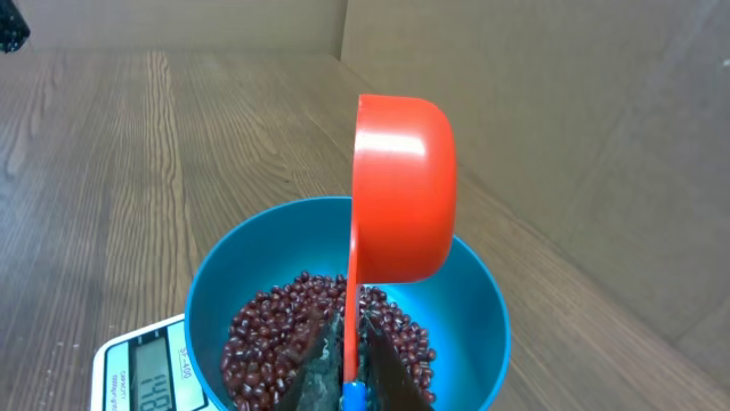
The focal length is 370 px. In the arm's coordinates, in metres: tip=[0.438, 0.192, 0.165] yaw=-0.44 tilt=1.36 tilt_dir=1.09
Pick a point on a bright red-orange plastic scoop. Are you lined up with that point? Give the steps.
Bright red-orange plastic scoop: pixel (399, 188)
Going straight down, the gripper lands: below the image
Offset right in the image ≈ 0.004 m
Offset up in the image ≈ 0.022 m
Image right, in the arm's axes = (cos(yaw), sin(yaw)) = (cos(-0.44), sin(-0.44)) = (0.905, -0.426)
Image up, in the arm's axes = (-sin(yaw), cos(yaw)) = (0.426, 0.905)
Move = offset right × image right + offset up × image up = 0.004 × (0.905, -0.426) + 0.022 × (0.426, 0.905) = (0.013, 0.018) m
Target = tip + move = (0.438, 0.192) + (0.013, 0.018) = (0.451, 0.210) m
Distance to move = √(0.013² + 0.018²) = 0.022 m
Lined up (within 0.02 m)? 0.022 ≥ 0.02, so no
